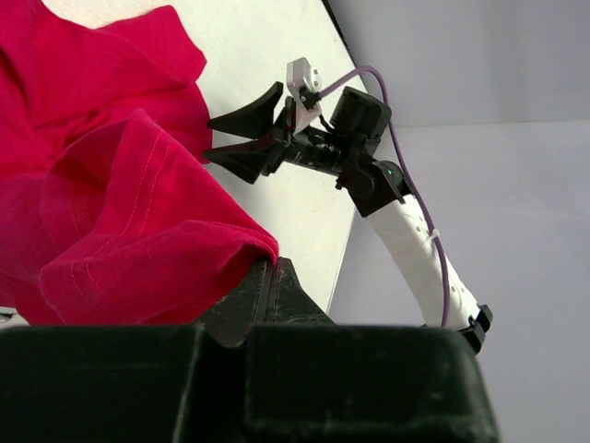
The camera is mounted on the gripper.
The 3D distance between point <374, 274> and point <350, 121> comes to 59.5 centimeters.
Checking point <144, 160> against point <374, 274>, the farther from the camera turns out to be point <374, 274>.
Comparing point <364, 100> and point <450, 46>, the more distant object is point <450, 46>.
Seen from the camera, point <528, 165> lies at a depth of 88.3 centimeters.
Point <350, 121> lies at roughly 47.6 centimeters from the camera.
